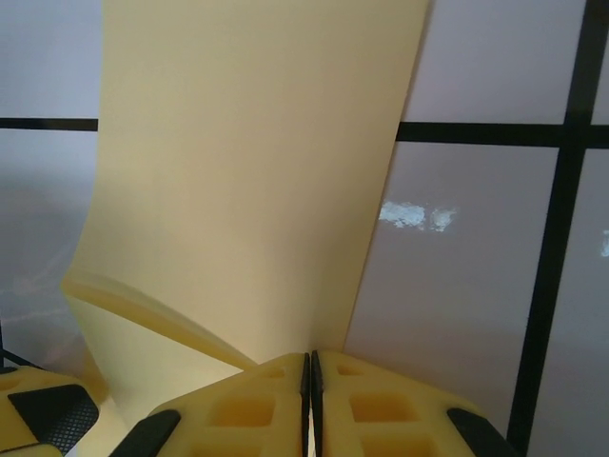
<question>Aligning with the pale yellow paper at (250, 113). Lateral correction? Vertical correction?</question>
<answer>left 0.6 inches, up 2.2 inches</answer>
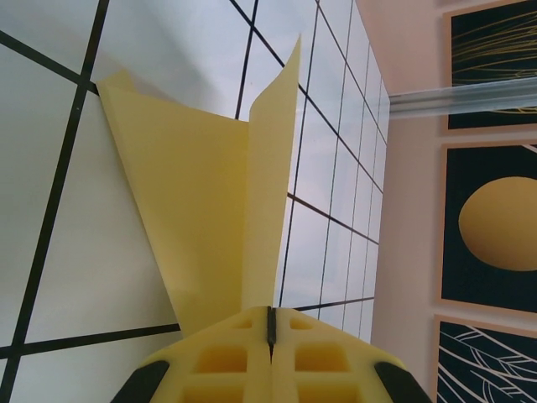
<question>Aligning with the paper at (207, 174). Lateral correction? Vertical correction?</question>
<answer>left 1.3 inches, up 0.2 inches</answer>
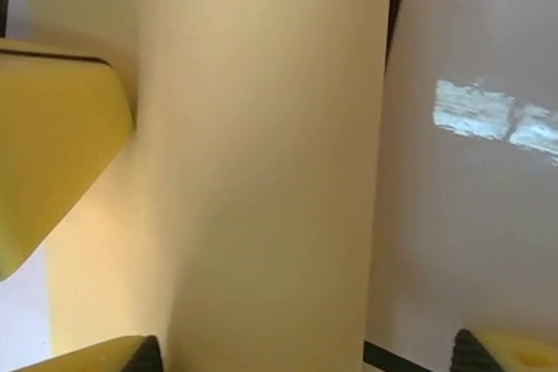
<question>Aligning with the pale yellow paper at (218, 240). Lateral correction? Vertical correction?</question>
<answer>left 0.6 inches, up 0.6 inches</answer>
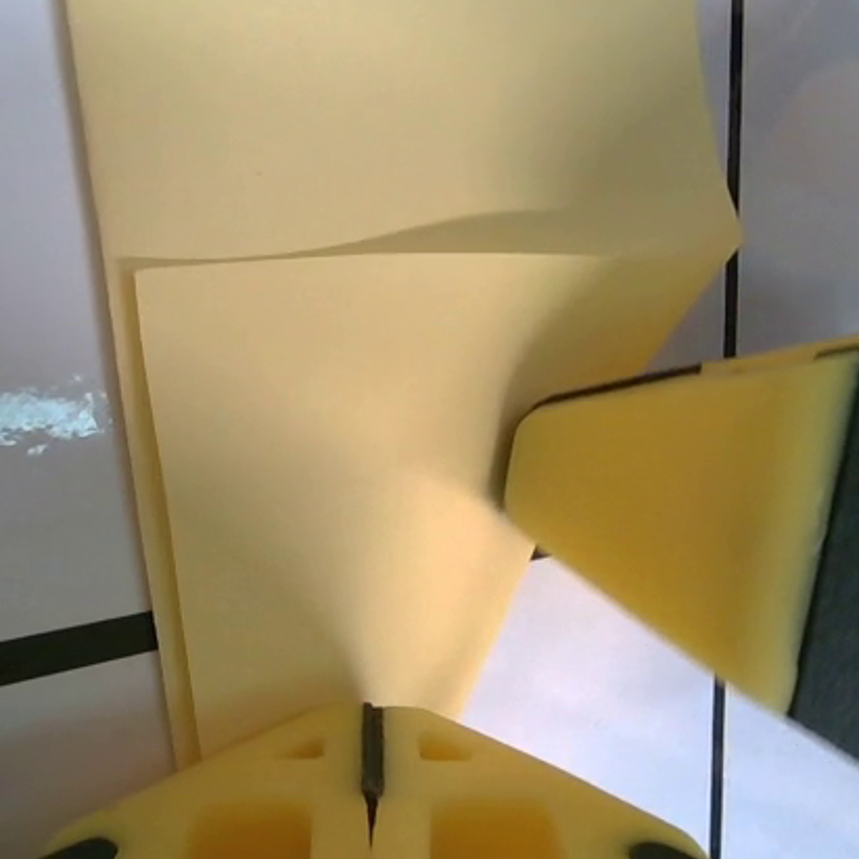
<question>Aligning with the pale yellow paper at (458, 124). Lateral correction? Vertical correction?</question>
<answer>right 0.4 inches, up 2.5 inches</answer>
